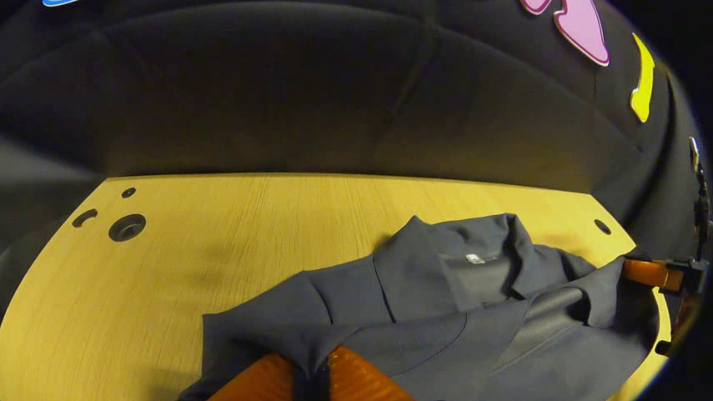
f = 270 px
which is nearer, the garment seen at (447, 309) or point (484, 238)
garment seen at (447, 309)

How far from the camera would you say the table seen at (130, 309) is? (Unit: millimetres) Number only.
144

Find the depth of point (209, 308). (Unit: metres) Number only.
0.173

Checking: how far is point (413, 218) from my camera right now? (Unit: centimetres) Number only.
28.0

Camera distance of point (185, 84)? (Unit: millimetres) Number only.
217

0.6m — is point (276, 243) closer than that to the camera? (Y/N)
Y

